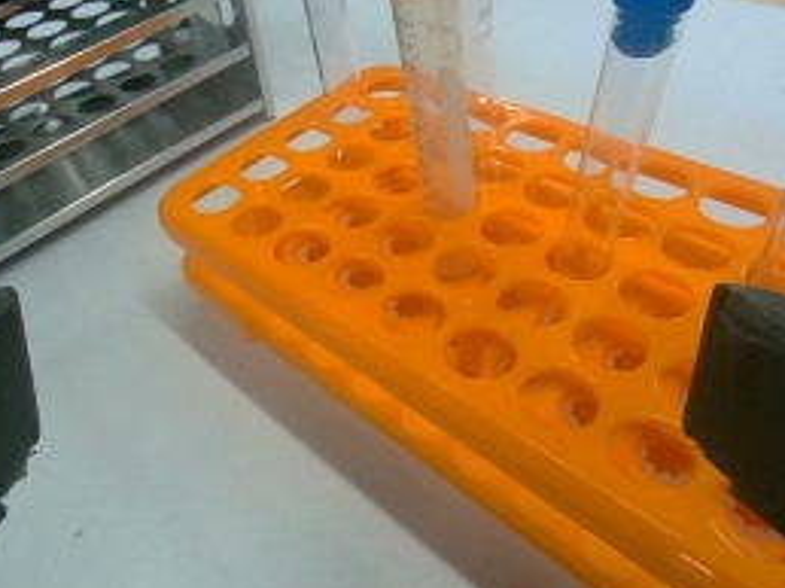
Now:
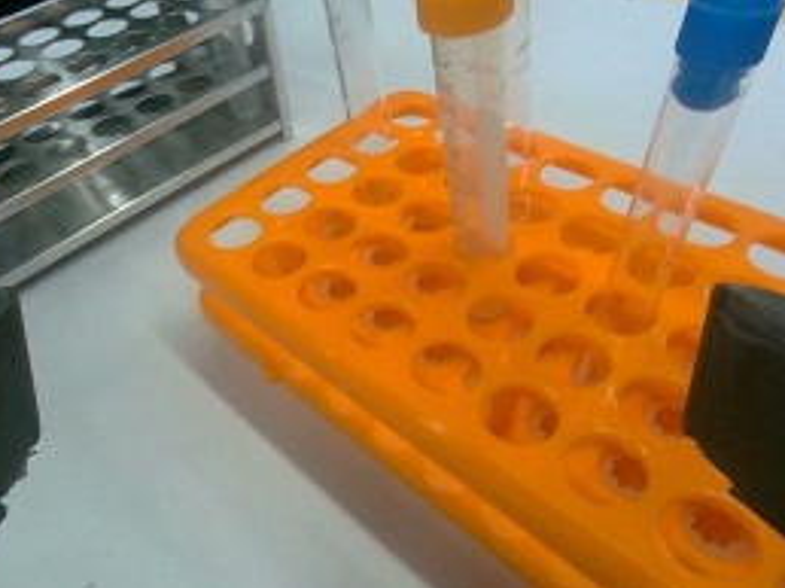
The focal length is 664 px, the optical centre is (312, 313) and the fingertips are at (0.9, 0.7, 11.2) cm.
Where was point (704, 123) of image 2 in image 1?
[642, 71]
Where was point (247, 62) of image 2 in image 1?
[228, 41]
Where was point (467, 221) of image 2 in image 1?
[434, 182]
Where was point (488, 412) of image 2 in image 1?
[456, 355]
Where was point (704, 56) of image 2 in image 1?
[638, 5]
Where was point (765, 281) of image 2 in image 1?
[716, 230]
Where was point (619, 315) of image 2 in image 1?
[576, 263]
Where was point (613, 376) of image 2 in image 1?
[569, 316]
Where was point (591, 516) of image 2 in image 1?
[548, 442]
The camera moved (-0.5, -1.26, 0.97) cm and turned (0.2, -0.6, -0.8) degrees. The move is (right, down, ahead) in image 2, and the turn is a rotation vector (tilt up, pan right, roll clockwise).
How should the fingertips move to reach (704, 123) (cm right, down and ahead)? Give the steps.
Match in image 1: (642, 71)
Lens distortion: small
Without the rotation = (642, 71) rotated by (-0.2, 0.6, 0.8) degrees = (654, 77)
Disparity in x = 654 − 704 = -50 px
Pixels from centre = 654 − 312 = 342 px
Depth = (focal length × move right − pixels from centre × move ahead) / disparity = (664 × (-0.5) − 342 × 0.97) / (-50) = (-332 − 331.74) / (-50) = -663.74 / (-50) = 13.3 cm
Right of the camera = (x − centre x) × depth / focal length = (704 − 312) × 13.3 / 664 = 7.9 cm
Down from the camera = (y − centre y) × depth / focal length = (123 − 313) × 13.3 / 664 = -3.8 cm
From the fingertips = (right, down, depth) − fingertips = (7.9, -3.8, 13.3) − (0.9, 0.7, 11.2) = (7.0, -4.5, 2.1) cm
Would the fingertips close on that exact spot? no
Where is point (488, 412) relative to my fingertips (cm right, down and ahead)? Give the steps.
Match in image 1: (456, 355)
Lens distortion: small
Without the rotation = (456, 355) rotated by (-0.2, 0.6, 0.8) degrees = (463, 359)
Disparity in y = 359 − 412 = -53 px
Pixels from centre = 359 − 313 = 46 px
Depth = (focal length × move down − pixels from centre × move ahead) / disparity = (664 × (-1.26) − 46 × 0.97) / (-53) = (-836.64 − 44.62) / (-53) = -881.26 / (-53) = 16.6 cm
Right of the camera = (x − centre x) × depth / focal length = (488 − 312) × 16.6 / 664 = 4.4 cm
Down from the camera = (y − centre y) × depth / focal length = (412 − 313) × 16.6 / 664 = 2.5 cm
From the fingertips = (right, down, depth) − fingertips = (4.4, 2.5, 16.6) − (0.9, 0.7, 11.2) = (3.5, 1.8, 5.4) cm
Would the fingertips close on that exact spot? no
